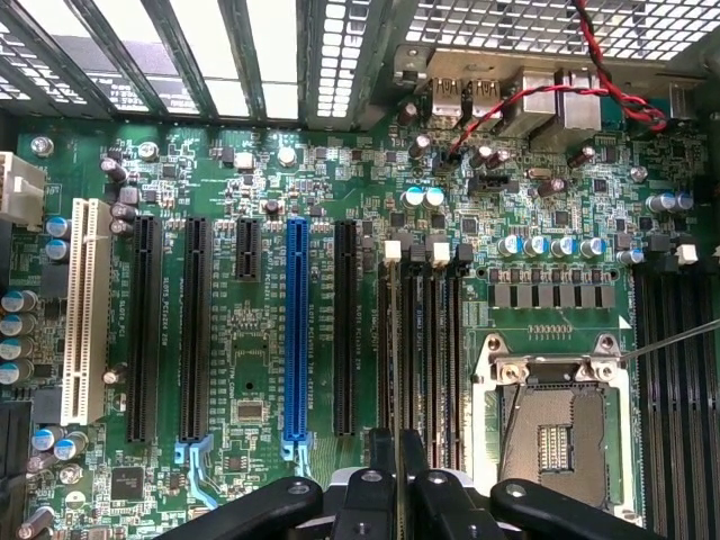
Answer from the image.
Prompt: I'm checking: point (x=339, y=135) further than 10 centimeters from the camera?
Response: yep

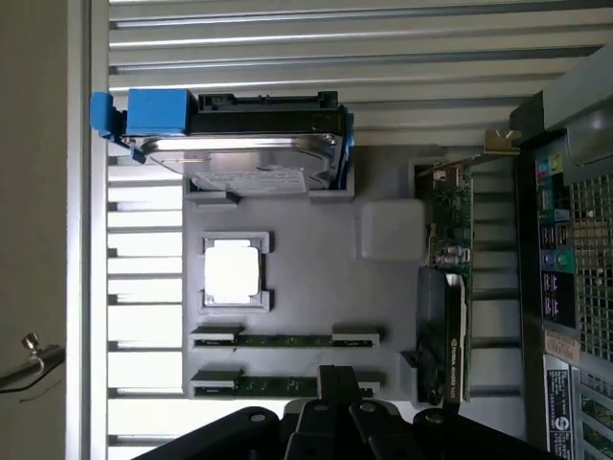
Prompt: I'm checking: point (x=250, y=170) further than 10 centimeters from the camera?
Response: yep

